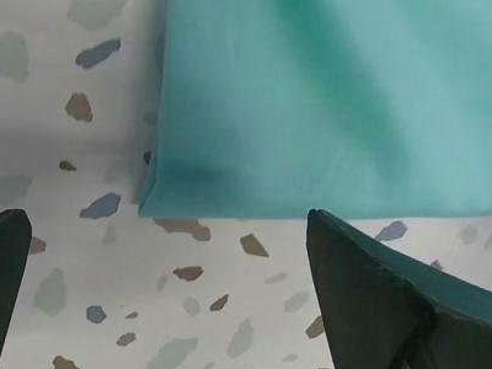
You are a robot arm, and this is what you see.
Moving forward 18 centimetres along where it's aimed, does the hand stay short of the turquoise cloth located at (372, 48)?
No.
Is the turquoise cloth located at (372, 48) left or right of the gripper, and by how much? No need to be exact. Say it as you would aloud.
Right by eight centimetres.
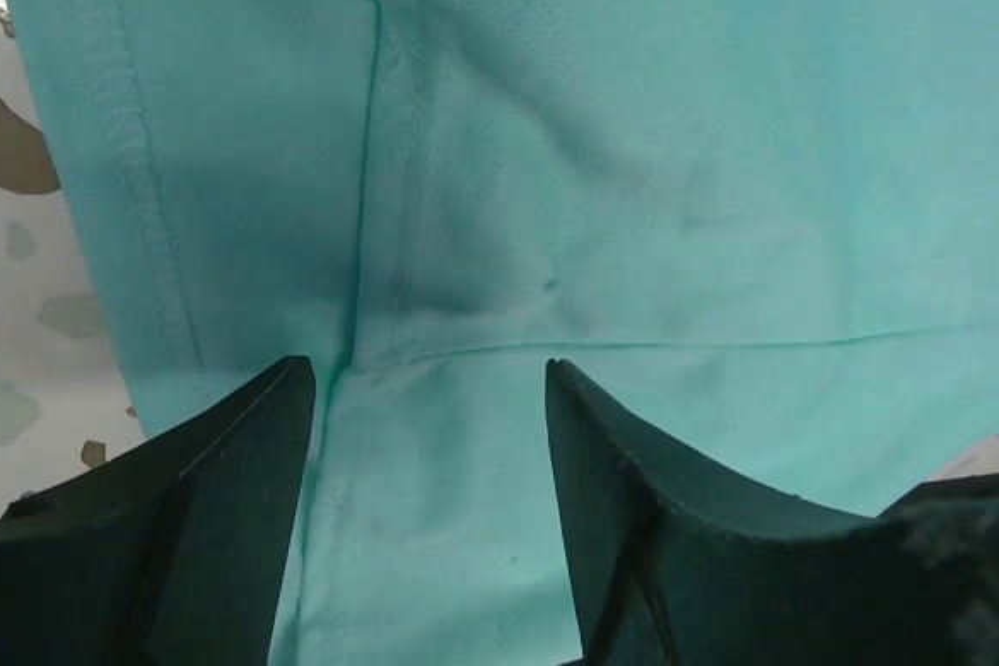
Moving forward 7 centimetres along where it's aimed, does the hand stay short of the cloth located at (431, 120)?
No.
